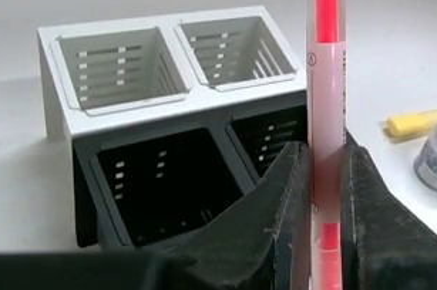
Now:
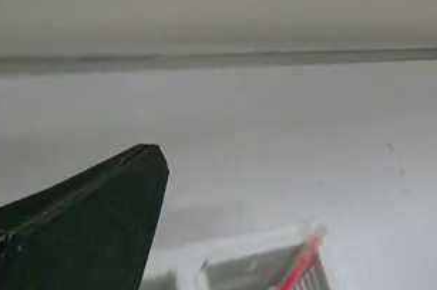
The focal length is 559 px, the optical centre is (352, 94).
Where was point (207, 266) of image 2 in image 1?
[182, 24]
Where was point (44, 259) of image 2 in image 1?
on the gripper
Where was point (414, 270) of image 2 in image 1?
[351, 95]
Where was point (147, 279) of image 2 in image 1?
[138, 31]
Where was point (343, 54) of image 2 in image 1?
out of view
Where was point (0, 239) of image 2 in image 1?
on the gripper
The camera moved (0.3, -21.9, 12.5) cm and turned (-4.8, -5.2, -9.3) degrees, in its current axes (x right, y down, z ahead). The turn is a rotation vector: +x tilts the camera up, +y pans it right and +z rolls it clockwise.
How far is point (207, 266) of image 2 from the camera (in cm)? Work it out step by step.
Match in image 1: (182, 24)
Lens distortion: small
Corrected for the turn = (182, 24) rotated by (4.8, 5.2, 9.3) degrees = (251, -44)
Shift in y = -44 - 266 = -310 px
Pixels from centre = -44 - 94 = -138 px
Depth = (focal length × move down - pixels from centre × move ahead) / shift = (559 × (-21.9) - (-138) × 12.5) / (-310) = (-12242.1 - (-1725)) / (-310) = -10517.1 / (-310) = 33.9 cm
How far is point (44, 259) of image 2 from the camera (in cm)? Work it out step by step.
Match in image 1: it moves with the camera, so can't triangulate
Depth ≈ 9.2 cm
